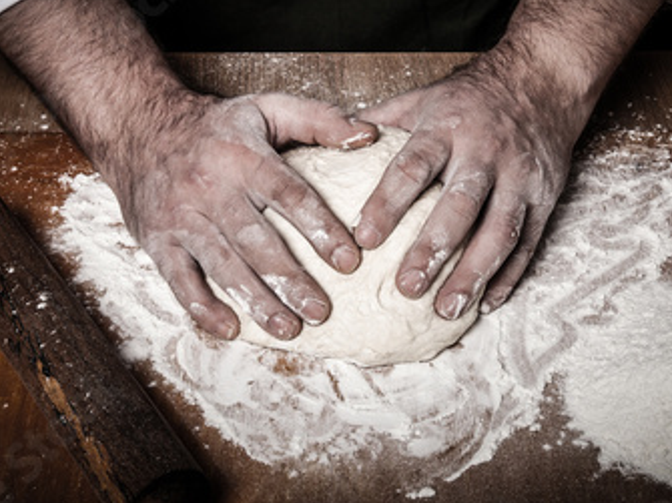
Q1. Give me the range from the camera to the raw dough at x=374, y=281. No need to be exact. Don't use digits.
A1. Sixty-two centimetres

